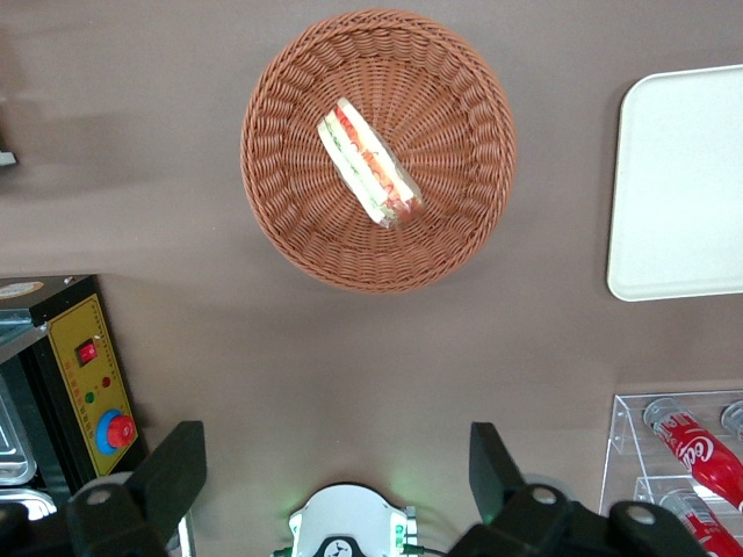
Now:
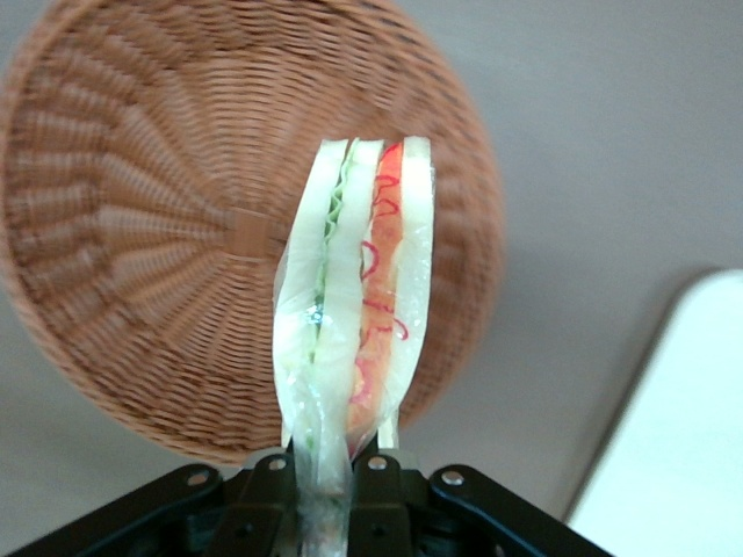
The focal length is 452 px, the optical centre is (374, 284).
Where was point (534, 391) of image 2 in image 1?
[559, 193]
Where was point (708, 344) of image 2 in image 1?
[648, 125]
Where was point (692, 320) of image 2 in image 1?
[633, 115]
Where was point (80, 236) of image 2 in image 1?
[287, 199]
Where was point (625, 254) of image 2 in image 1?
[580, 93]
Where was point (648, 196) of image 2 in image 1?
[581, 55]
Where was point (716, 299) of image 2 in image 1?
[642, 97]
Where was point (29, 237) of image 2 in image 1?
[269, 205]
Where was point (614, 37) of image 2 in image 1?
out of view
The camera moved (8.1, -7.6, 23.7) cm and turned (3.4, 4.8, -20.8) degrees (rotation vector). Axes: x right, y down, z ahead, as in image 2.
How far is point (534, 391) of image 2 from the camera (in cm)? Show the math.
Match in image 1: (559, 193)
Lens distortion: small
With the camera's turn undone = (559, 193) rotated by (-3.4, -4.8, 20.8) degrees = (531, 284)
Disparity in y = 284 − 391 = -107 px
Pixels from centre = 284 − 284 = 0 px
Depth = (focal length × move down − pixels from centre × move ahead) / disparity = (452 × (-7.6) − 0 × 23.7) / (-107) = (-3435.2 − 0) / (-107) = -3435.2 / (-107) = 32.1 cm
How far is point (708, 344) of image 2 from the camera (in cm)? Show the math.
Match in image 1: (648, 125)
Lens distortion: small
With the camera's turn undone = (648, 125) rotated by (-3.4, -4.8, 20.8) degrees = (627, 255)
Disparity in y = 255 − 344 = -89 px
Pixels from centre = 255 − 284 = -29 px
Depth = (focal length × move down − pixels from centre × move ahead) / disparity = (452 × (-7.6) − (-29) × 23.7) / (-89) = (-3435.2 − (-687.3)) / (-89) = -2747.9 / (-89) = 30.9 cm
